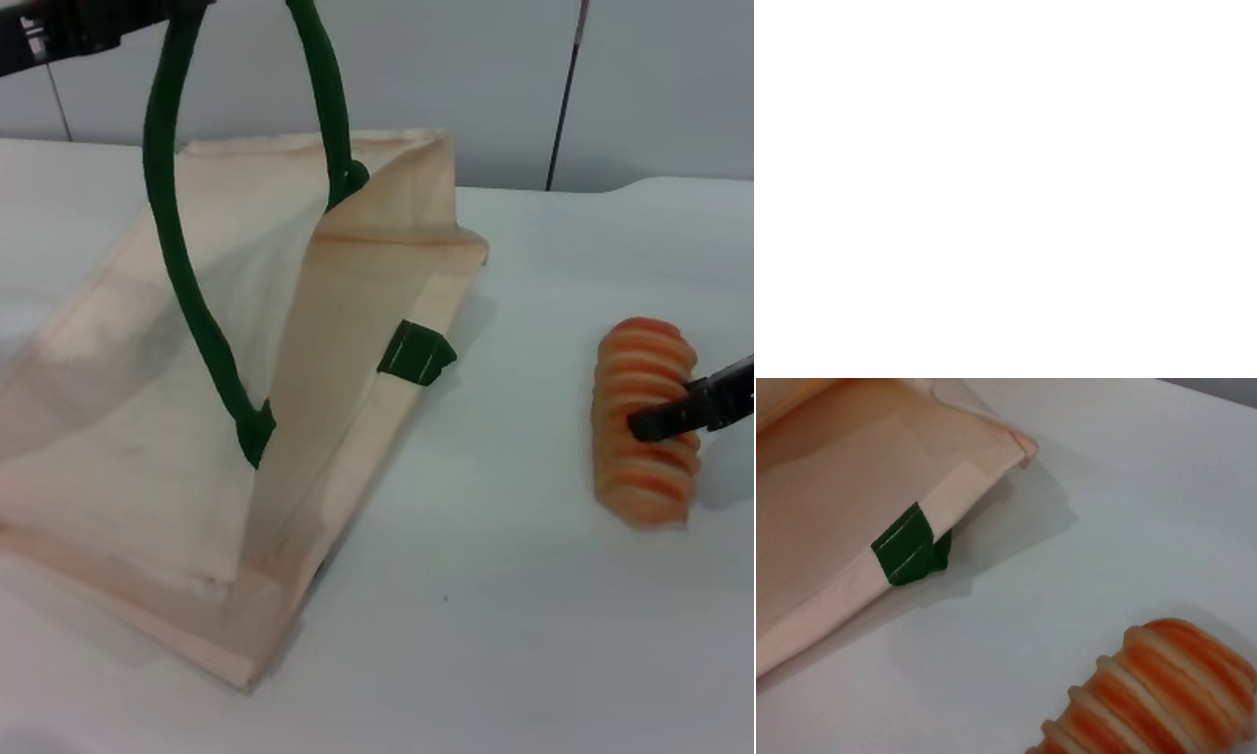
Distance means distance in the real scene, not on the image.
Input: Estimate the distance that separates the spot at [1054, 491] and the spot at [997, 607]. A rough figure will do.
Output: Around 0.08 m.
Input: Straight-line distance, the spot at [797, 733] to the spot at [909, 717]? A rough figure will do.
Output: 0.06 m
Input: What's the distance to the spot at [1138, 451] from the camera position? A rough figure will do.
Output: It's about 0.28 m away.
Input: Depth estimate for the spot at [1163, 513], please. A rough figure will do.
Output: Somewhere near 0.25 m.
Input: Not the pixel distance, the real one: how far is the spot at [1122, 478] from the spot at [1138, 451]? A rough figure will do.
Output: Straight line: 0.02 m.
